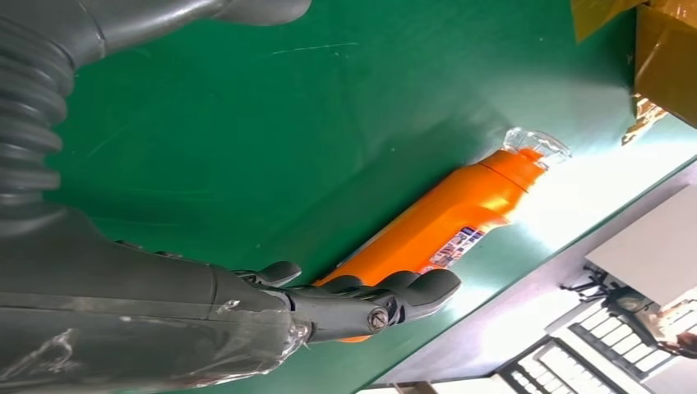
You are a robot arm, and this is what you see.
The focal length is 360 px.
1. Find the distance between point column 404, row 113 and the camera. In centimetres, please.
20.9 cm.
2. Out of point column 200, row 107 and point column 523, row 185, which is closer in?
Point column 200, row 107.
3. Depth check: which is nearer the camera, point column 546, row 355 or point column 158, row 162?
Point column 158, row 162.
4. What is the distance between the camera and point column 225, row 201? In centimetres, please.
18.4 cm.
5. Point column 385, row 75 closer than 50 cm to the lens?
Yep.
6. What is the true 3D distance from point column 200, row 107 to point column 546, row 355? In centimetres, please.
104.2 cm.
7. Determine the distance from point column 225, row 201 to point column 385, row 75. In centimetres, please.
10.7 cm.
